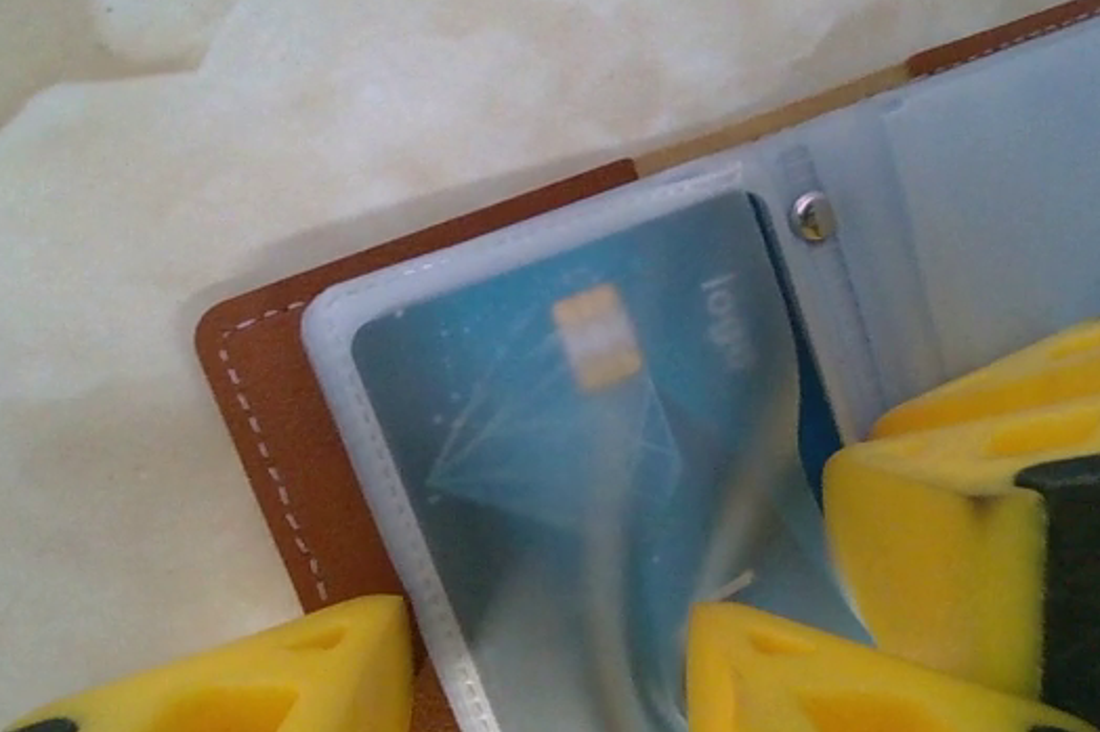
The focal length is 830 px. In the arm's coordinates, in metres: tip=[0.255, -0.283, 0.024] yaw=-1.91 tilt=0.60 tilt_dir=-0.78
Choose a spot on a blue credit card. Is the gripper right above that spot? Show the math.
Blue credit card: at (576, 439)
Where the gripper would land: (547, 641)
Offset right in the image ≈ 0.002 m
Offset up in the image ≈ 0.023 m
Image right, in the arm's axes = (cos(yaw), sin(yaw)) = (cos(-1.91), sin(-1.91)) = (-0.333, -0.943)
Image up, in the arm's axes = (-sin(yaw), cos(yaw)) = (0.943, -0.333)
Move = offset right × image right + offset up × image up = 0.002 × (-0.333, -0.943) + 0.023 × (0.943, -0.333) = (0.021, -0.010) m
Goal = tip + move = (0.255, -0.283) + (0.021, -0.010) = (0.276, -0.293) m
Distance to move = √(0.021² + (-0.010)²) = 0.023 m
Lined up (within 0.02 m)? 0.023 ≥ 0.02, so no
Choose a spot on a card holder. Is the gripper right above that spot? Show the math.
Card holder: at (271, 439)
Where the gripper would land: (547, 641)
Offset right in the image ≈ -0.031 m
Offset up in the image ≈ 0.023 m
Image right, in the arm's axes = (cos(yaw), sin(yaw)) = (cos(-1.91), sin(-1.91)) = (-0.333, -0.943)
Image up, in the arm's axes = (-sin(yaw), cos(yaw)) = (0.943, -0.333)
Move = offset right × image right + offset up × image up = -0.031 × (-0.333, -0.943) + 0.023 × (0.943, -0.333) = (0.032, 0.022) m
Goal = tip + move = (0.255, -0.283) + (0.032, 0.022) = (0.287, -0.261) m
Distance to move = √(0.032² + 0.022²) = 0.039 m
Lined up (within 0.02 m)? 0.039 ≥ 0.02, so no
